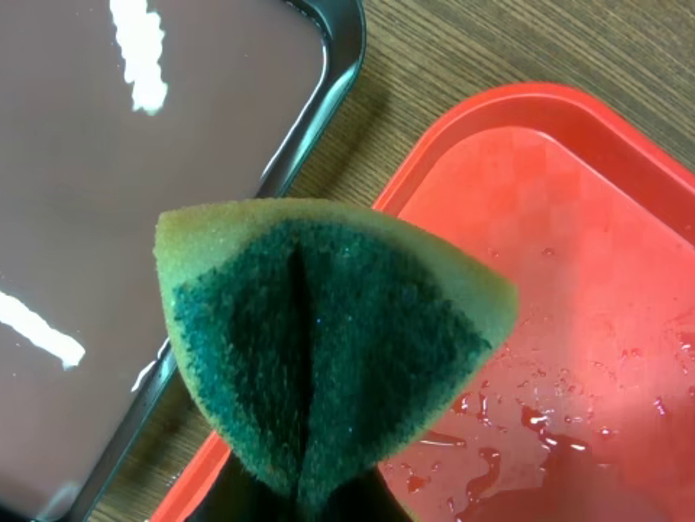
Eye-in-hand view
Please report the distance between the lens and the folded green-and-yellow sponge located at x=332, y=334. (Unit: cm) Roughly 7.3 centimeters.
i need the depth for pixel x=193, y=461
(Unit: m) Looks like 0.208 meters.
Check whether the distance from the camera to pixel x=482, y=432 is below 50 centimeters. yep
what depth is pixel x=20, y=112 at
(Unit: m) I'd say 0.168 meters.
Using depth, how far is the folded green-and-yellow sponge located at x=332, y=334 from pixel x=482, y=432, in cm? Close to 17.3 centimeters.
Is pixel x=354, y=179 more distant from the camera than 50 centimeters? nope
